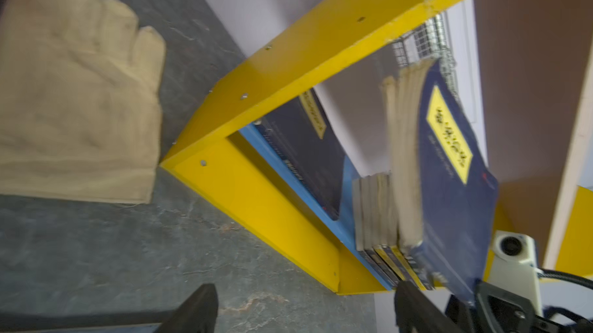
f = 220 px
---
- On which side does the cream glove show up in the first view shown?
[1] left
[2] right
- 1
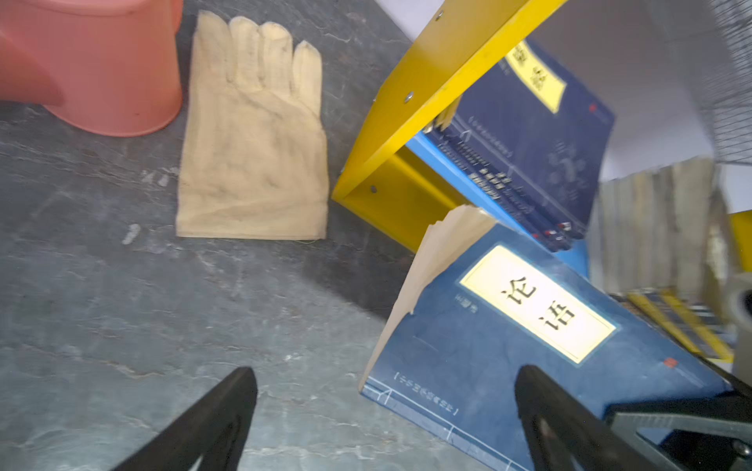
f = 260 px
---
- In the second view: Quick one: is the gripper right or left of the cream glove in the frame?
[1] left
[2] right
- 2
